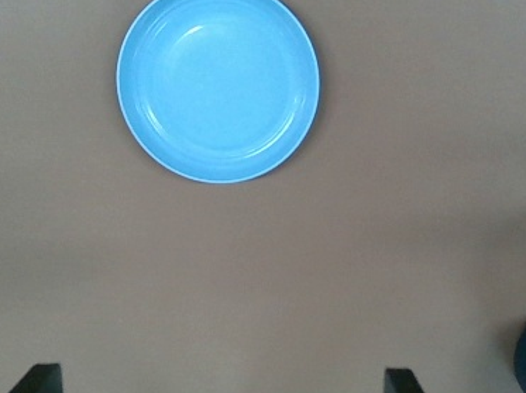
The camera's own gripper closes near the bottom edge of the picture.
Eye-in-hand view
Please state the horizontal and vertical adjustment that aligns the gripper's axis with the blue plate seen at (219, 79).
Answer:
1.2 in left; 4.6 in up.
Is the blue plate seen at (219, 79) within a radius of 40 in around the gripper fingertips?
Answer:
Yes.
